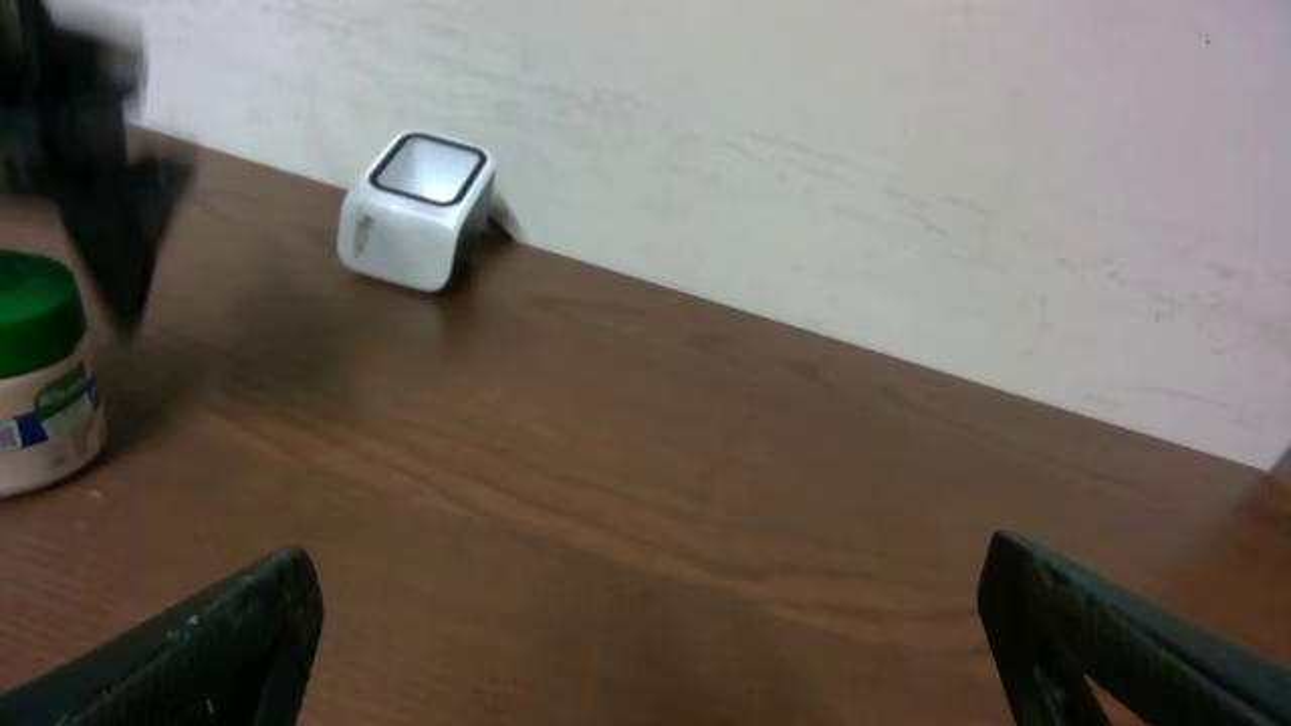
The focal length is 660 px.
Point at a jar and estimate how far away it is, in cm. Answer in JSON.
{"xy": [51, 406], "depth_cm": 25.7}
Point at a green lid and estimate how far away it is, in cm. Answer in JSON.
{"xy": [43, 315], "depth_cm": 24.5}
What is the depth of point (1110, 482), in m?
0.515
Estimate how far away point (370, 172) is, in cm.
49.2
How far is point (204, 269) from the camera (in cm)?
45.2
